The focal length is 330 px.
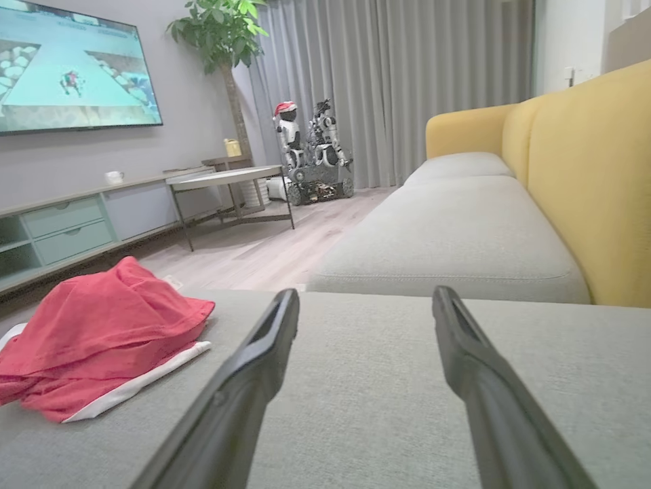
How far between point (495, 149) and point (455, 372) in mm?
2839

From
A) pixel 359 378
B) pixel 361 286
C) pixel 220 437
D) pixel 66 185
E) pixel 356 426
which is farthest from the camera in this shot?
pixel 66 185

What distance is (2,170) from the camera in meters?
1.954

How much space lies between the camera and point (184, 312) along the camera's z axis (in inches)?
17.23

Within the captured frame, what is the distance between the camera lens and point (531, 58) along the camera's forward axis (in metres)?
2.980

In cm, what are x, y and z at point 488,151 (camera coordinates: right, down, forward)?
(126.4, -72.1, 253.4)

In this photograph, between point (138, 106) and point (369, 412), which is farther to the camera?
point (138, 106)

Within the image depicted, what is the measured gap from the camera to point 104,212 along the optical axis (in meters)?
2.193

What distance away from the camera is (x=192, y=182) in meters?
2.253

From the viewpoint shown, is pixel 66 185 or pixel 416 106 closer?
pixel 66 185

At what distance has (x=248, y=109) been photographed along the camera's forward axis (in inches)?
157.46

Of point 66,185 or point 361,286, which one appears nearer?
point 361,286

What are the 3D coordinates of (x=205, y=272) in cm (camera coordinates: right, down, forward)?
(-65.5, 15.9, 191.8)

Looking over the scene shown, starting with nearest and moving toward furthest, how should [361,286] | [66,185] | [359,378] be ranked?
1. [359,378]
2. [361,286]
3. [66,185]

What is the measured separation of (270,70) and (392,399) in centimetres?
431.7

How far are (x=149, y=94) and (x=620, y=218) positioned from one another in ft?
10.232

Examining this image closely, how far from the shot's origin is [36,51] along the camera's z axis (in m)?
2.092

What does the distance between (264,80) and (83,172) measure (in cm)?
237.5

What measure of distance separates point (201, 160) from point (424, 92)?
2288 mm

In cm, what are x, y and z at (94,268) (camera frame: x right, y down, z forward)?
(-152.9, 16.5, 236.3)

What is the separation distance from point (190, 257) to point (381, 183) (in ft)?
7.713

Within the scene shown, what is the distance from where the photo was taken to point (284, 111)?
12.398ft

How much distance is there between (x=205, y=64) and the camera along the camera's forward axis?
3302 millimetres
